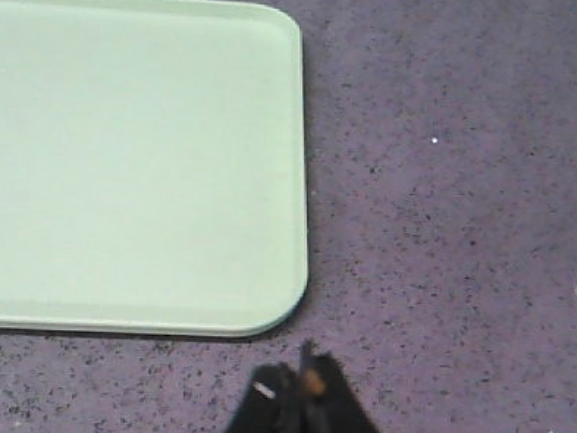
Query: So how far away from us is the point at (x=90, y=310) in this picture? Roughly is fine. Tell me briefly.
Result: Maybe 32 centimeters.
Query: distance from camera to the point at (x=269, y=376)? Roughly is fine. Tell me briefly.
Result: Around 11 centimeters.
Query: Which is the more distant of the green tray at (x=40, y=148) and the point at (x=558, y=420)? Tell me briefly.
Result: Farther: the green tray at (x=40, y=148)
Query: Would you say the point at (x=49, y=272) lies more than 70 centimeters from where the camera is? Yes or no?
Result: no
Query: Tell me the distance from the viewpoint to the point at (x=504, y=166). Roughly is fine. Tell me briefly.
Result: 41 centimeters or so.
